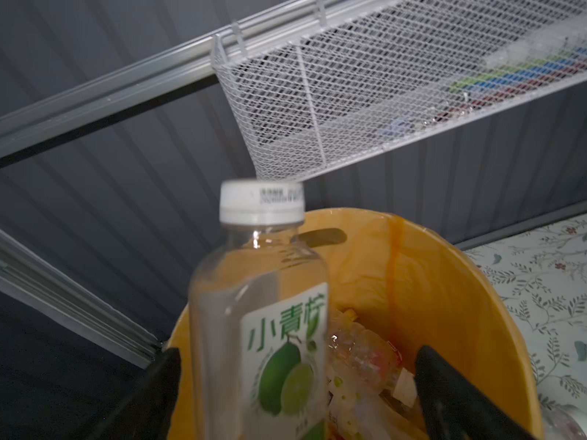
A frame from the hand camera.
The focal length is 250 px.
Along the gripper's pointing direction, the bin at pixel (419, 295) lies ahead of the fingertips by 139 millimeters.
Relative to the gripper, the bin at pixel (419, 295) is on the right.
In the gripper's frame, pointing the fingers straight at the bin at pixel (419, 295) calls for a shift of 132 millimeters to the right and 100 millimeters down.
